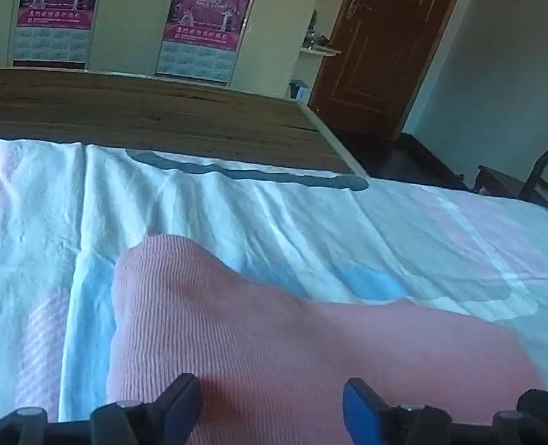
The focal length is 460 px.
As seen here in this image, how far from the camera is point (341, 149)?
1600 millimetres

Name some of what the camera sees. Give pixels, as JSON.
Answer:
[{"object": "pink garment", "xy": [285, 348]}]

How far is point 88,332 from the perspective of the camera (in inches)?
8.97

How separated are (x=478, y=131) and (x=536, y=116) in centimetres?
49.0

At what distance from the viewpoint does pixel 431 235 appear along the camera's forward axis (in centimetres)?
43.5

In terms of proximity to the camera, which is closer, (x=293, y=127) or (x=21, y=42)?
(x=293, y=127)

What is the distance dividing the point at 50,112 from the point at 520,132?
99.06 inches

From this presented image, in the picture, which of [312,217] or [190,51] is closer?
[312,217]

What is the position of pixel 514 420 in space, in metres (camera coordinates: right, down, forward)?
(0.056, 0.044, 0.087)

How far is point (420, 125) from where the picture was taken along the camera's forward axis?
338.9 cm

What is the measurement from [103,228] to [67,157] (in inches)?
4.33

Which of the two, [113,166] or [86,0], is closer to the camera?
[113,166]

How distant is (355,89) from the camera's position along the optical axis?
3.117m

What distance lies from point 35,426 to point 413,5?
11.037 feet

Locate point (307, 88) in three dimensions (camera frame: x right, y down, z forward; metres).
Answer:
(0.214, -0.883, 2.884)

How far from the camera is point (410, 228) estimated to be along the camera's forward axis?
428 millimetres

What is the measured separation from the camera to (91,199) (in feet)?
1.069

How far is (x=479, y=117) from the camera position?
9.207 feet
